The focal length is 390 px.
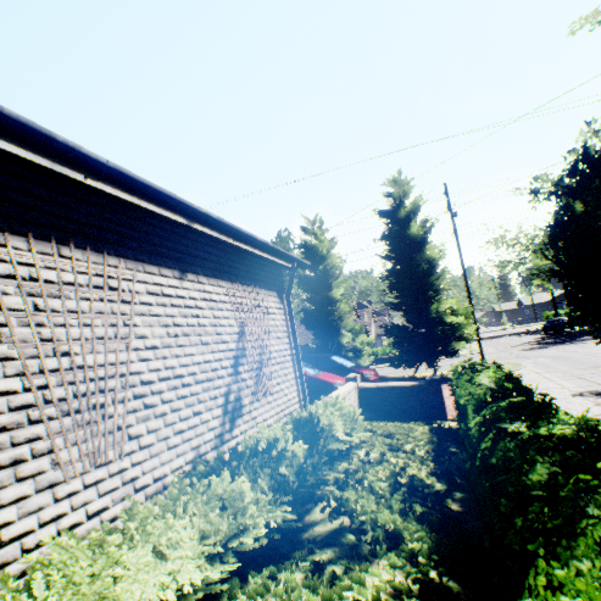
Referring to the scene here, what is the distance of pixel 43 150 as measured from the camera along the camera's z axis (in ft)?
9.27

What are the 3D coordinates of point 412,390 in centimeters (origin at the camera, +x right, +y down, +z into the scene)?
(348, 283, 1224)

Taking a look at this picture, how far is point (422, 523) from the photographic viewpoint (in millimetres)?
4949

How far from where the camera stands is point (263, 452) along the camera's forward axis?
4.53 metres

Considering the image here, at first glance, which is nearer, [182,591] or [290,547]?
[182,591]

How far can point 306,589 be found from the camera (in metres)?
3.33

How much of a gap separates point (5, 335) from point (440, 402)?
38.0 ft

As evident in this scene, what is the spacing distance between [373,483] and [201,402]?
9.45 ft

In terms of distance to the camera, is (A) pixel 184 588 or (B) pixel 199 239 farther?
(B) pixel 199 239

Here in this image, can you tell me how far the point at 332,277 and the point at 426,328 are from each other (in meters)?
6.50

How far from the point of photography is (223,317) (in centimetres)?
554

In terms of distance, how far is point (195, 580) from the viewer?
105 inches

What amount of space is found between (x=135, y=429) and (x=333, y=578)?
2.23 m

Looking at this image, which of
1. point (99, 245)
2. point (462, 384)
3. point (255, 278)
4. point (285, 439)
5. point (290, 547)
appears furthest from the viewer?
point (462, 384)

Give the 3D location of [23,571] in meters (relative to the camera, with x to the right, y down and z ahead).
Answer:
(-1.79, 1.75, 2.41)

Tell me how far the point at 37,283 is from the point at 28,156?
96cm

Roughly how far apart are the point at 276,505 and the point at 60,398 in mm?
2352

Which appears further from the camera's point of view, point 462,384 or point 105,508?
point 462,384

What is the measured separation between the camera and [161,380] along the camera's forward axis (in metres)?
4.02

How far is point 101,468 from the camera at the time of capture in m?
3.11

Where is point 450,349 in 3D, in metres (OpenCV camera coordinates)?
(8.23, 2.73, 21.80)

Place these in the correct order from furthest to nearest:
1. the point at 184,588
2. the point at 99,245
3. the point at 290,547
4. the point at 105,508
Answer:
the point at 290,547, the point at 99,245, the point at 105,508, the point at 184,588

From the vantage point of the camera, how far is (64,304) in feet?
10.1
